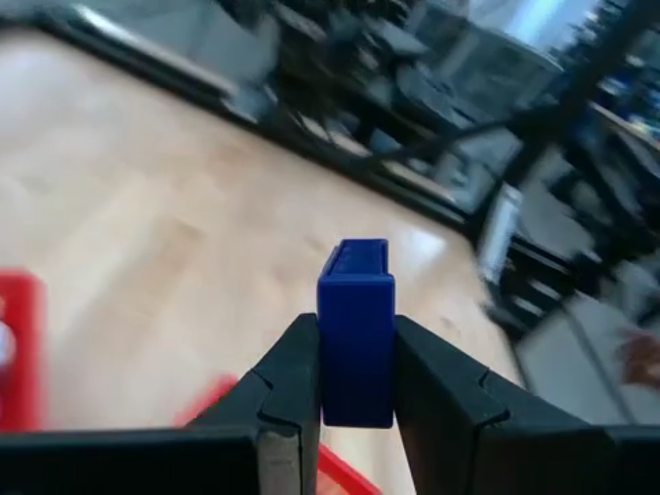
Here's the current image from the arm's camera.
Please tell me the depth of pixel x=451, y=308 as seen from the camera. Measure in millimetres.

548

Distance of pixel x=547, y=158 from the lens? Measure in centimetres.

66.7

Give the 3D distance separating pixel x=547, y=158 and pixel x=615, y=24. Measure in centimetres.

18.1

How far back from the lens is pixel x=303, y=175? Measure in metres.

0.647

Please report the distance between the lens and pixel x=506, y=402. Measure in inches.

2.5

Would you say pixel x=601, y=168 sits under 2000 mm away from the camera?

yep

